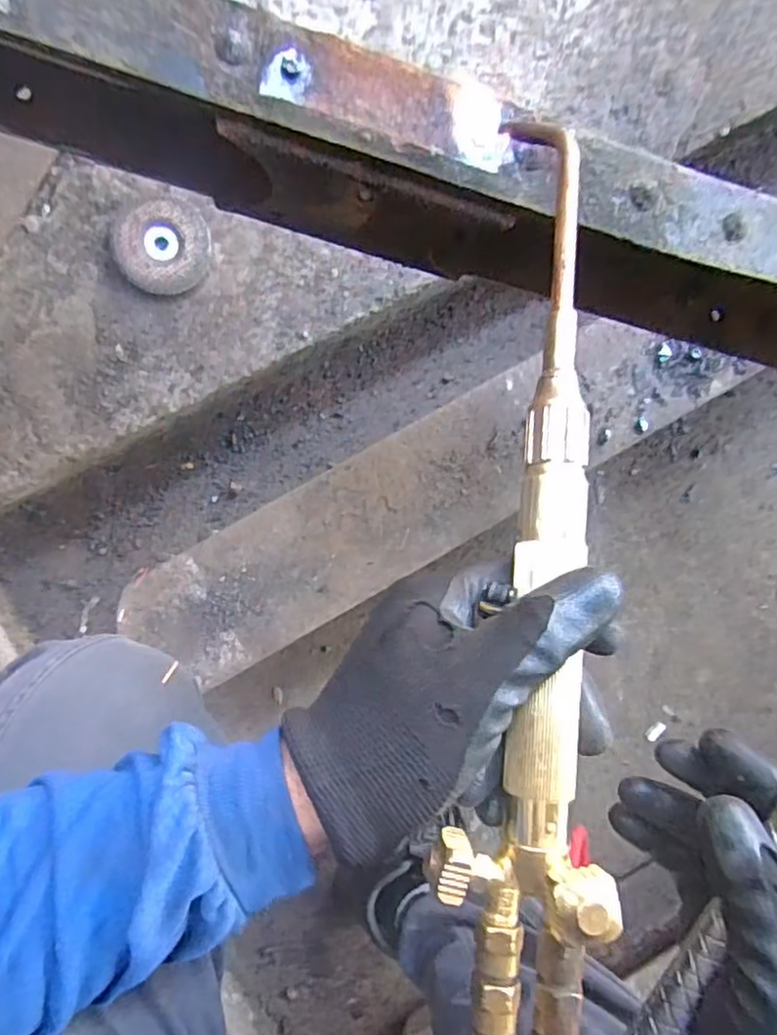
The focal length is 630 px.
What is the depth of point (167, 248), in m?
0.592
